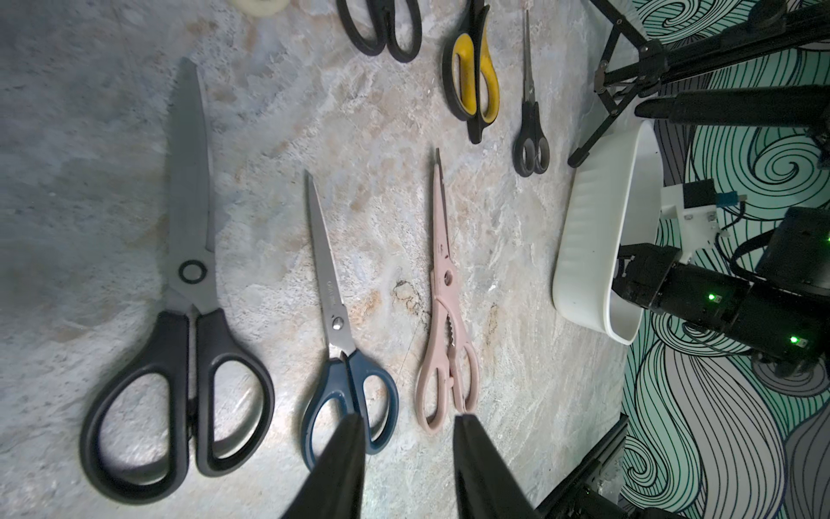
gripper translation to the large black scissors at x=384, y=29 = left: 14 mm, up: 127 mm, forward: 152 mm
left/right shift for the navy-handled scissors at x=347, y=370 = left: 38 mm
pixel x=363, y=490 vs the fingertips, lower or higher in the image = lower
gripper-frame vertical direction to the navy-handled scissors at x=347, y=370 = down
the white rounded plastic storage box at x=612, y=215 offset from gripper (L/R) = right: 222 mm
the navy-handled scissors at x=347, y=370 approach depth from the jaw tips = 70 mm
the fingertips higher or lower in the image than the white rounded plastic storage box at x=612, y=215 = lower
